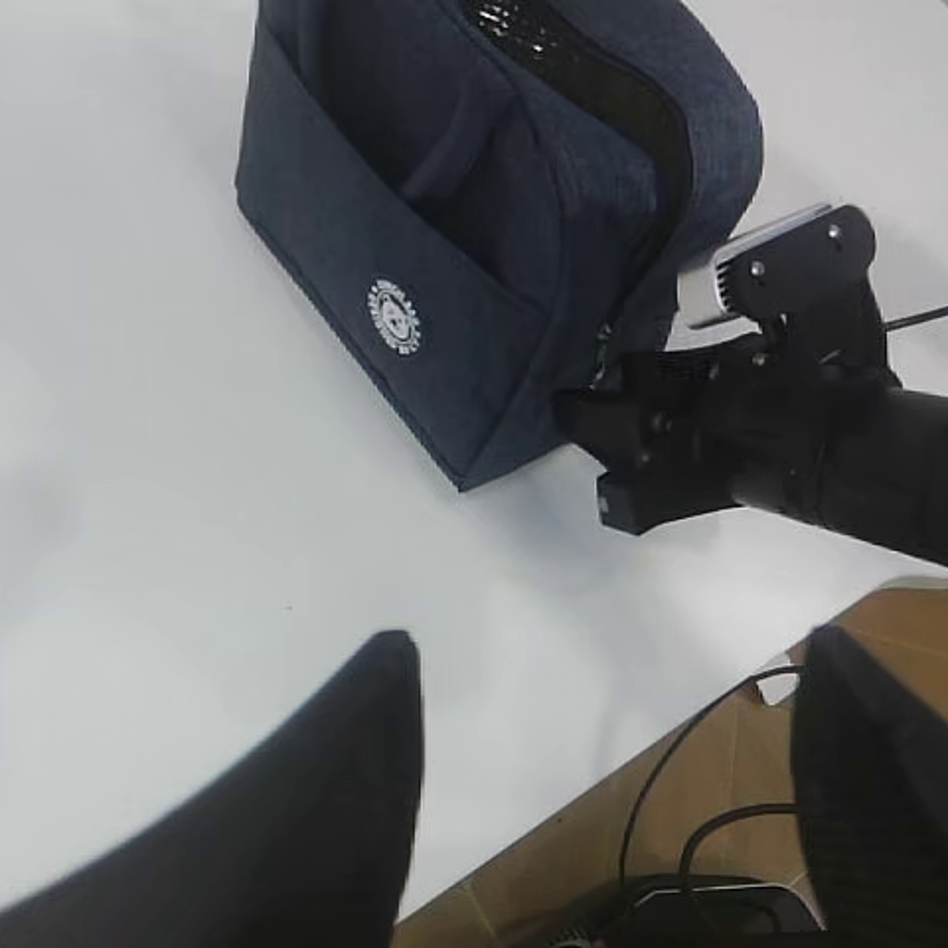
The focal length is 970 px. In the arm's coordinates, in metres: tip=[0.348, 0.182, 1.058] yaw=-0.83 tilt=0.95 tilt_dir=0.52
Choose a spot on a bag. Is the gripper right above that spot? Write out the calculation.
Bag: at (484, 182)
Spot straight below the gripper: (368, 927)
Offset right in the picture: about -0.002 m
Offset up in the picture: about 0.230 m
Picture right, in the arm's axes = (cos(yaw), sin(yaw)) = (cos(-0.83), sin(-0.83)) = (0.675, -0.738)
Picture up, in the arm's axes = (-sin(yaw), cos(yaw)) = (0.738, 0.675)
Move = offset right * picture right + offset up * picture up = -0.002 * (0.675, -0.738) + 0.230 * (0.738, 0.675) = (0.168, 0.157) m
New position = tip + move = (0.348, 0.182) + (0.168, 0.157) = (0.516, 0.339) m
Length of the move = sqrt(0.168^2 + 0.157^2) = 0.230 m
Lined up (within 0.02 m)? 0.230 >= 0.02, so no
